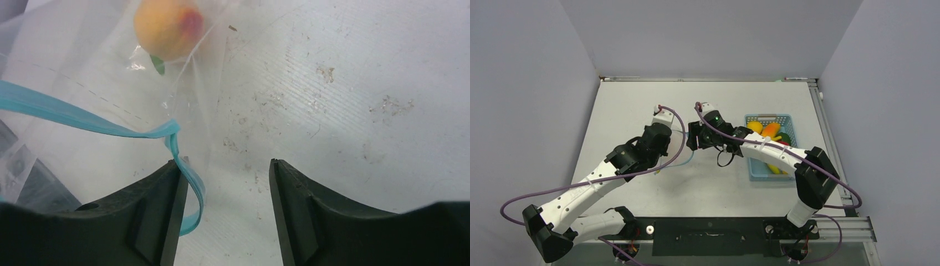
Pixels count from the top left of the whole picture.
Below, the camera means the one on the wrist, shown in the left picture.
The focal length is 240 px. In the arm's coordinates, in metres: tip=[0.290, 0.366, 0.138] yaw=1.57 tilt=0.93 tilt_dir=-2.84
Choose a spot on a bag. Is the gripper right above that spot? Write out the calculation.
Bag: pixel (83, 67)
Spot straight below the gripper: (274, 149)
Gap right in the picture ≈ -0.307 m
Gap up in the picture ≈ 0.121 m
Picture right, in the arm's axes = (cos(yaw), sin(yaw)) = (cos(1.57), sin(1.57)) = (0.001, 1.000)
Picture up, in the arm's axes = (-sin(yaw), cos(yaw)) = (-1.000, 0.001)
Move = gap right · picture right + gap up · picture up = -0.307 · (0.001, 1.000) + 0.121 · (-1.000, 0.001) = (-0.121, -0.307) m
New position = tip + move = (0.290, 0.366) + (-0.121, -0.307) = (0.169, 0.059) m
Distance to move = √((-0.121)² + (-0.307)²) = 0.330 m
Lined up (within 0.02 m)? 0.330 ≥ 0.02, so no
